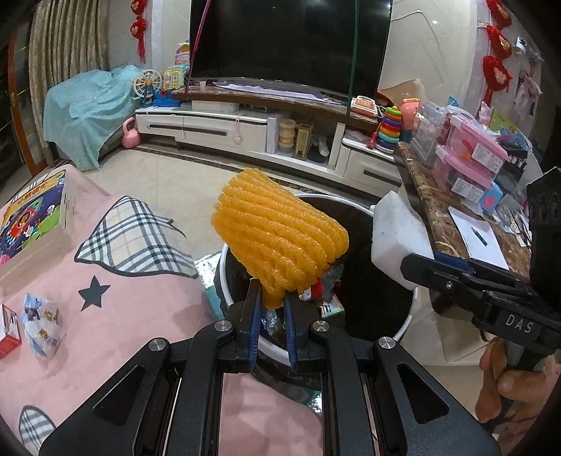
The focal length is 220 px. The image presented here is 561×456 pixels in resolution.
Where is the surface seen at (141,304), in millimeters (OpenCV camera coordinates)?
(-125, 71, 174)

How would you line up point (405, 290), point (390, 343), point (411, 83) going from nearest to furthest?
point (390, 343)
point (405, 290)
point (411, 83)

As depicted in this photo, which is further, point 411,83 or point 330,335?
point 411,83

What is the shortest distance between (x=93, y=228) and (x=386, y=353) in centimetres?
34.6

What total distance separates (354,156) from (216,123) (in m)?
0.797

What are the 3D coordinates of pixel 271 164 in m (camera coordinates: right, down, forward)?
(0.008, -0.390, 1.222)

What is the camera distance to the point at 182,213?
3.226 ft

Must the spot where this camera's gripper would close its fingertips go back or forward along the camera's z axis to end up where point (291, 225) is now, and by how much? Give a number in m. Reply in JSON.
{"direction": "back", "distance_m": 0.024}

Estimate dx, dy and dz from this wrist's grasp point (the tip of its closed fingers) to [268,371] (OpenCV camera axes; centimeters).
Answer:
(-0.1, 8.6, 2.8)

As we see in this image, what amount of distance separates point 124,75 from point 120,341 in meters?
1.956

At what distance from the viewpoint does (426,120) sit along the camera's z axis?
50.0 cm

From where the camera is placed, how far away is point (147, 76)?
114.7 cm

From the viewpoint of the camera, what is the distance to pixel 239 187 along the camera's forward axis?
0.406 ft

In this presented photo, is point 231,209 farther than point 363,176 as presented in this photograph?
No

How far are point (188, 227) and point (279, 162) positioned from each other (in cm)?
61.0

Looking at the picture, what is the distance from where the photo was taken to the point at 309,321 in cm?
8.2

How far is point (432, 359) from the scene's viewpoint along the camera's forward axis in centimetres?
44.1

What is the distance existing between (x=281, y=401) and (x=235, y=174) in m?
1.195

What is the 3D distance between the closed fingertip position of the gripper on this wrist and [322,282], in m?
0.177

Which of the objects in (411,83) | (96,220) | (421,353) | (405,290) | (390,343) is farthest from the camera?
(411,83)

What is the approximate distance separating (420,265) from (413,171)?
1.750 feet

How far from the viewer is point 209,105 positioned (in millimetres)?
1122

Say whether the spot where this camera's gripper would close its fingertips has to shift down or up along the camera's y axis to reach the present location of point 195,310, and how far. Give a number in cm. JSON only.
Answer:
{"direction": "down", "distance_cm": 3.9}

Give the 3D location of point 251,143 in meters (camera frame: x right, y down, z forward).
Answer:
(-0.108, -0.500, 1.159)

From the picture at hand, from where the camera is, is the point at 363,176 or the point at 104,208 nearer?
the point at 104,208

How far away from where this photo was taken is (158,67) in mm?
1233

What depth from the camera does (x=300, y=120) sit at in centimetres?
111.3
